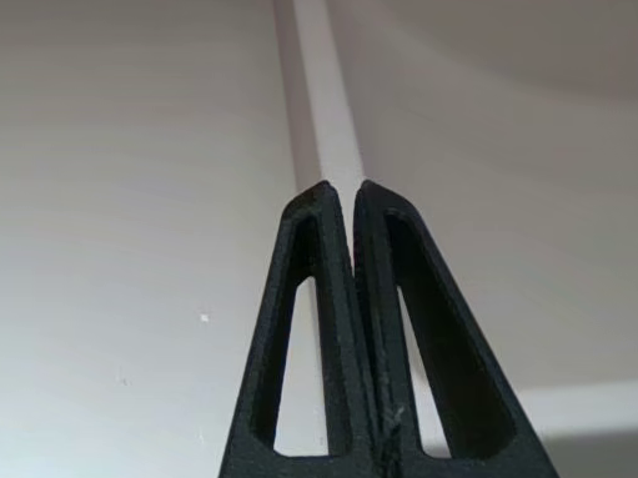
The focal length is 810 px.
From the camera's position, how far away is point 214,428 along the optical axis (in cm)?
28.7

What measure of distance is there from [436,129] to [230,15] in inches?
5.86

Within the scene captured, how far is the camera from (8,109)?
42.5 centimetres

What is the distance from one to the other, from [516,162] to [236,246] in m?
0.188

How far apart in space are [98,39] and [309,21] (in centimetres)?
17.3

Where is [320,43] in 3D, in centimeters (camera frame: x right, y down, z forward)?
(0.0, -8.4, 34.7)

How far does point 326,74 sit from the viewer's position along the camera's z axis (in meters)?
0.327

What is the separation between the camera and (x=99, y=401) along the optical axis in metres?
0.294

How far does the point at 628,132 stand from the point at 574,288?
0.500 feet

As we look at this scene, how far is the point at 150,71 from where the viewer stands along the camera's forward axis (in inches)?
17.78

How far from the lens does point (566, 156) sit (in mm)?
475

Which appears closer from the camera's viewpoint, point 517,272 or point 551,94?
point 517,272

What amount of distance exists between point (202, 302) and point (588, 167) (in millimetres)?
255

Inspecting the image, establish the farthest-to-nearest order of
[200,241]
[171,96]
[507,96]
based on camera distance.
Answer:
[507,96], [171,96], [200,241]

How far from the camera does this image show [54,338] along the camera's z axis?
0.315 meters

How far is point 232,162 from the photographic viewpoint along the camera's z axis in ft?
1.292

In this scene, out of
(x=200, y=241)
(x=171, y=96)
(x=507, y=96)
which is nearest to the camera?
(x=200, y=241)

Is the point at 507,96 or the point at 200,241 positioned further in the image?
the point at 507,96

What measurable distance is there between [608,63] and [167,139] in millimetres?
277

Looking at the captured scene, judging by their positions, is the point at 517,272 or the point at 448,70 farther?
the point at 448,70

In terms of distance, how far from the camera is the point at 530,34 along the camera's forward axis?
1.610 ft

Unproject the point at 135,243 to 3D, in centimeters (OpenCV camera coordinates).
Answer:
(-8.2, 0.2, 35.3)

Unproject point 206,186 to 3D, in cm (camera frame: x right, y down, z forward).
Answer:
(-5.4, -2.5, 38.1)
